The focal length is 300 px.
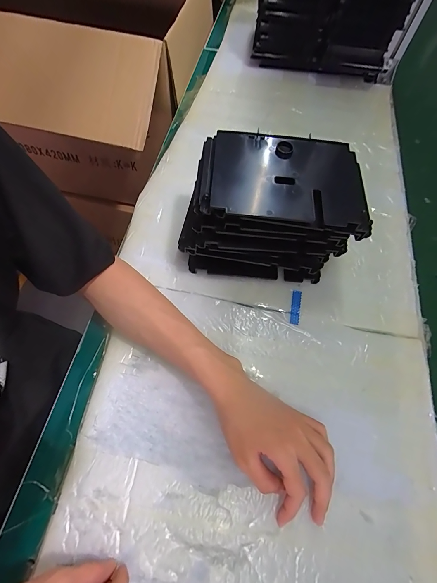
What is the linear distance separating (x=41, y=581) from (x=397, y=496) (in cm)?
32.5

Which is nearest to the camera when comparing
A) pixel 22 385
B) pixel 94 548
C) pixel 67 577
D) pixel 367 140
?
pixel 67 577

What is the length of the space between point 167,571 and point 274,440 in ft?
0.51

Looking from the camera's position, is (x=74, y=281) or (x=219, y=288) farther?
(x=219, y=288)

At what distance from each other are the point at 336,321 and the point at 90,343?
321 millimetres

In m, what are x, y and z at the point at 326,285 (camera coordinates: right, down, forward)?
(0.151, -0.008, 0.416)

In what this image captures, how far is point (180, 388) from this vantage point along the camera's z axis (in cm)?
34.9

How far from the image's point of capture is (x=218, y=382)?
1.004 feet

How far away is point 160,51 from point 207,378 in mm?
547

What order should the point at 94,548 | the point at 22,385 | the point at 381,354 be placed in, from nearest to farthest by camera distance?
the point at 94,548 < the point at 22,385 < the point at 381,354

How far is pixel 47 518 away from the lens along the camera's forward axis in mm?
299

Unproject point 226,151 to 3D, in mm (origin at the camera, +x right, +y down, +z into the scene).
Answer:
(9, -165, 353)

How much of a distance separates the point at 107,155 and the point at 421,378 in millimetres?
776

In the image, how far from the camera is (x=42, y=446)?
12.89 inches

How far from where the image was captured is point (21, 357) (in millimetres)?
359

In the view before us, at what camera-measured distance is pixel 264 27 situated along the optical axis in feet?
2.08

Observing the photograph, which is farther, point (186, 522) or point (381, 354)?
point (381, 354)

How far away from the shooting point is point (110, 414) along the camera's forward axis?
335 mm

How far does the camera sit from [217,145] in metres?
0.36

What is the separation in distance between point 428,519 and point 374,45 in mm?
777

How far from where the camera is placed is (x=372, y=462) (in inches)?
12.50

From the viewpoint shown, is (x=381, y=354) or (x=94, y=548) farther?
(x=381, y=354)

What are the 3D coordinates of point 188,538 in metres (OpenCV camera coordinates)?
(-0.029, 0.238, 0.287)
